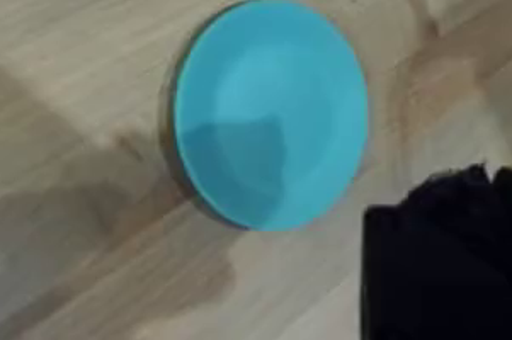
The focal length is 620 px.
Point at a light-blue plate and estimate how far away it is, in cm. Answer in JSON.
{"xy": [273, 94], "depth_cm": 31.2}
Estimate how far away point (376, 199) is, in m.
0.368
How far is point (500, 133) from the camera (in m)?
0.446
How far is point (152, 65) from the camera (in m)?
0.275
